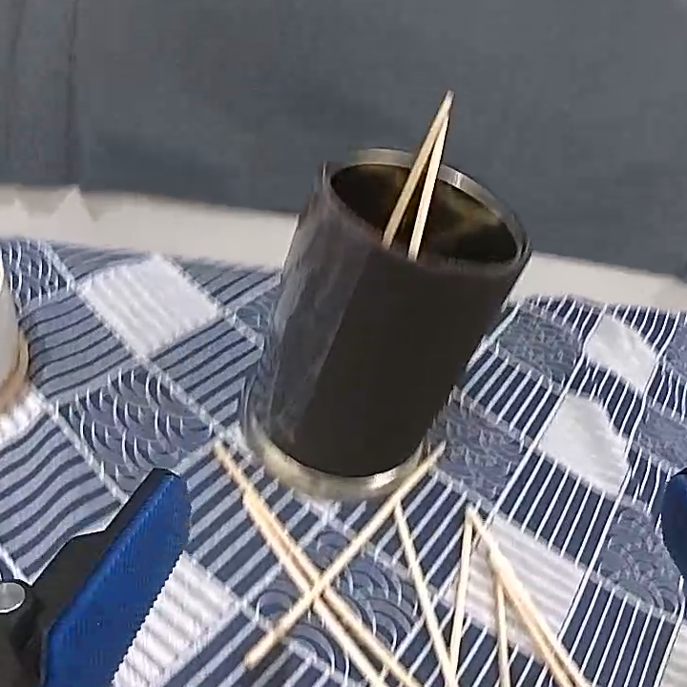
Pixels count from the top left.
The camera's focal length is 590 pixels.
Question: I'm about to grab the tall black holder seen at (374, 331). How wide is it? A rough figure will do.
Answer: 97 mm

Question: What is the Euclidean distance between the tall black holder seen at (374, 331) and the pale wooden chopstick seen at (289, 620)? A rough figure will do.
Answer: 148 mm

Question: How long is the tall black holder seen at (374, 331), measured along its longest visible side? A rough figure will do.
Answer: 195 mm

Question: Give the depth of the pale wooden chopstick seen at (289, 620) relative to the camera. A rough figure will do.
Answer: 251 mm

